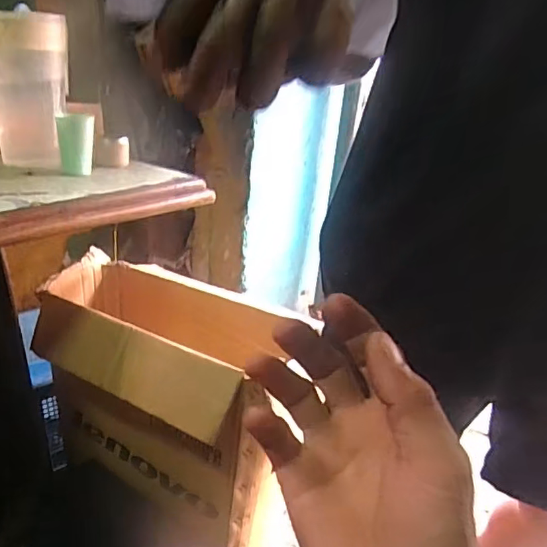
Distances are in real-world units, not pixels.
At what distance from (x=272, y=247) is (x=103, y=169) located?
51.2 centimetres

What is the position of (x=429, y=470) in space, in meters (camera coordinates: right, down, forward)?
(0.062, 0.084, 0.222)

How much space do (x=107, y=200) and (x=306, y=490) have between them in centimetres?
64.7

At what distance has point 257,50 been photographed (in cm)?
23.5

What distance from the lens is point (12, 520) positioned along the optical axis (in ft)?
2.945

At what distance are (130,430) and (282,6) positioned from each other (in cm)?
82.6

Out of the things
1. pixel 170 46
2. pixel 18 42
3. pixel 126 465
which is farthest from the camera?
pixel 126 465

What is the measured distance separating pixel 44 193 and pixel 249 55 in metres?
0.616

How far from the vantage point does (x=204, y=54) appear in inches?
9.09

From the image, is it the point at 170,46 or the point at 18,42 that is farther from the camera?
the point at 18,42

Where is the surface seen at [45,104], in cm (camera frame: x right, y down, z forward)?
(-39.5, -28.0, 88.3)

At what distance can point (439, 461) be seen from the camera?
0.737 feet

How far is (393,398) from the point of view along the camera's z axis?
0.236 m

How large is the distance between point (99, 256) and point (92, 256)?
18 millimetres

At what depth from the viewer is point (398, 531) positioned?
0.220 metres

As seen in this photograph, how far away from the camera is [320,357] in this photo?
0.954 ft

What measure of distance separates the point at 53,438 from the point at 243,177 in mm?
764

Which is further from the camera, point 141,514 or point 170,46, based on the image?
point 141,514

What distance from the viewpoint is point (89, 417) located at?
95.8cm

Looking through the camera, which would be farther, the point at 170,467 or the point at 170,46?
the point at 170,467

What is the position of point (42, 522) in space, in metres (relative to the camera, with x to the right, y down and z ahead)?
(-0.478, 0.516, 0.926)

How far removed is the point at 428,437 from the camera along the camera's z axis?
23.0cm

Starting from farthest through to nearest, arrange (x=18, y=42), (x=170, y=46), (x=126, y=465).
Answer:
(x=126, y=465) → (x=18, y=42) → (x=170, y=46)
